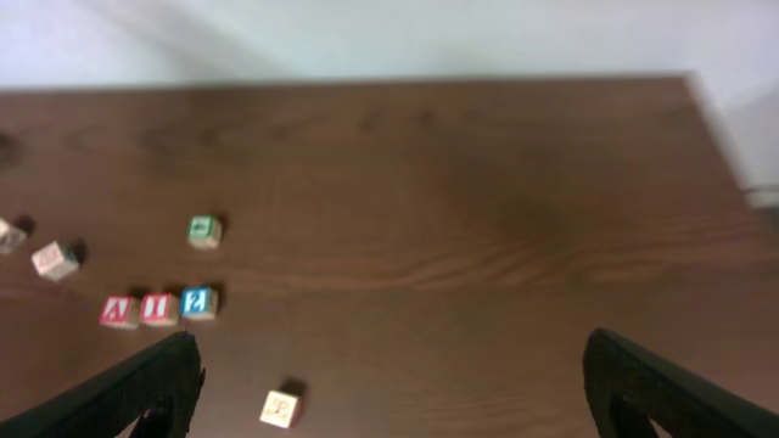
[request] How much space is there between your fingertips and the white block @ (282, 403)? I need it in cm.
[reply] About 37.2 centimetres from the white block @ (282, 403).
